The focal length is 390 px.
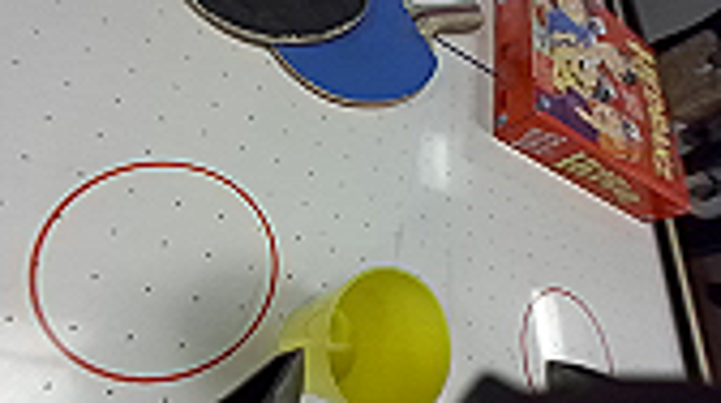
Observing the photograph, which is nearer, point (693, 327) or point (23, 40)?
point (23, 40)

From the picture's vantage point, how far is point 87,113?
227 millimetres

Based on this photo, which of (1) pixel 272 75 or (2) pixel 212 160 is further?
(1) pixel 272 75

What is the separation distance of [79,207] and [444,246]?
0.254 metres

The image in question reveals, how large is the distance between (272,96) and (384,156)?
10.2 cm

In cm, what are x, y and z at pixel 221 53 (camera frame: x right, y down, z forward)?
(-10.1, -10.8, 28.3)

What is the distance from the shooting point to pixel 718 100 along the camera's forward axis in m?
1.469

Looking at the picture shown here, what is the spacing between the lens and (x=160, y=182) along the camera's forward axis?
0.772ft

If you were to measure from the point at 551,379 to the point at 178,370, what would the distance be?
184 millimetres

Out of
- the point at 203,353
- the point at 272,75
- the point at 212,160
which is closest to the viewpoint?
the point at 203,353

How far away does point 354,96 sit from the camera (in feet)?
1.052

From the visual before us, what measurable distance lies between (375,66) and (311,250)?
0.176m

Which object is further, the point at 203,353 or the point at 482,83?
the point at 482,83

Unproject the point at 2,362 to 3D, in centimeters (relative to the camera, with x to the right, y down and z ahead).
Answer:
(-16.3, 7.3, 17.7)

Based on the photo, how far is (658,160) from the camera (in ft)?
1.503

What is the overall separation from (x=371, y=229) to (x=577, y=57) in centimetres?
34.2

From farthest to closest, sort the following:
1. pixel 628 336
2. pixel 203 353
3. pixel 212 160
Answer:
pixel 628 336, pixel 212 160, pixel 203 353

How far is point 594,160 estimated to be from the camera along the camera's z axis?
41.4 cm

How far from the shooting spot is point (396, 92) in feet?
1.127

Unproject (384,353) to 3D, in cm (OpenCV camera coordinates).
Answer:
(1.4, 9.2, 23.5)

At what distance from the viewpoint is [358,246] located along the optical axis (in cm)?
28.7

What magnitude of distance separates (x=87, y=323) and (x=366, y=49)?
0.932 ft

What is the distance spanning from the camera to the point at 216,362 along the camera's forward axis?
0.218 metres
